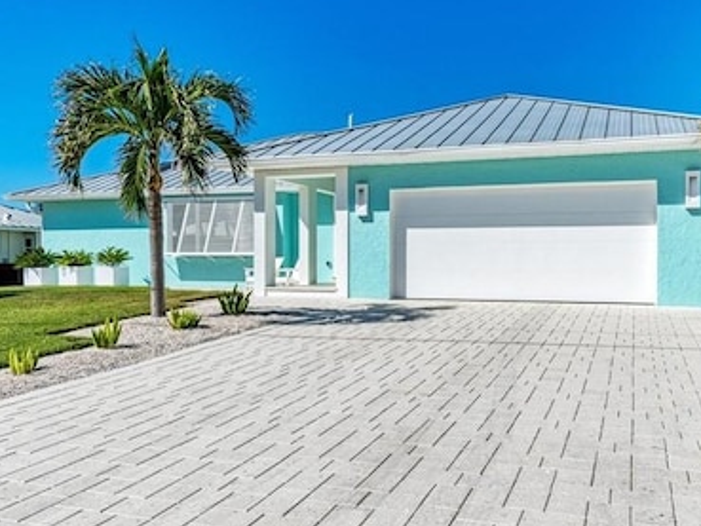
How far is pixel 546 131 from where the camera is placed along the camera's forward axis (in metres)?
13.9

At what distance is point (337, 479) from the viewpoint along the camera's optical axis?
387cm

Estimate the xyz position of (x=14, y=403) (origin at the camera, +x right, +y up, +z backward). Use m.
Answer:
(-3.29, -1.39, -6.13)

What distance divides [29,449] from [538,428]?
159 inches

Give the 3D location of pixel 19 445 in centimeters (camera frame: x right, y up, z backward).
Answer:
(-254, -142, -482)

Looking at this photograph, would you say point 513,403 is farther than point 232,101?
No

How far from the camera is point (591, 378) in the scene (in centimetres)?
645

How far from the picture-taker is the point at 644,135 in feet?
40.1

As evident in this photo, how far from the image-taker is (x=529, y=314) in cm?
1185

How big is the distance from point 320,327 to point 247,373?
357 centimetres

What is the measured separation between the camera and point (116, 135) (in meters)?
11.2

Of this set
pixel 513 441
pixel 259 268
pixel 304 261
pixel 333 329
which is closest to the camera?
pixel 513 441

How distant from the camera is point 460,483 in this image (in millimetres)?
3728

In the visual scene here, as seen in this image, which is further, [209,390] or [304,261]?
[304,261]

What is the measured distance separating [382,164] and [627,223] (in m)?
6.12

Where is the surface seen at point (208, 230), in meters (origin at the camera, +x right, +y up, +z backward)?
(-4.49, 1.04, -19.22)

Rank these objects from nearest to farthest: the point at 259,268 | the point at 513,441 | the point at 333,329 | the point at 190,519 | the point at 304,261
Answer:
the point at 190,519
the point at 513,441
the point at 333,329
the point at 259,268
the point at 304,261

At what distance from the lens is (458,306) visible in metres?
13.4

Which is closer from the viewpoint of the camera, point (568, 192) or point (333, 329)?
point (333, 329)

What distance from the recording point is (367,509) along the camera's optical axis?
11.1 feet

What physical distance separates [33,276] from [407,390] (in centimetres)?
2011

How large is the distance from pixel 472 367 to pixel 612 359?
6.40 ft

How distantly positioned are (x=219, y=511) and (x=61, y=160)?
9321mm
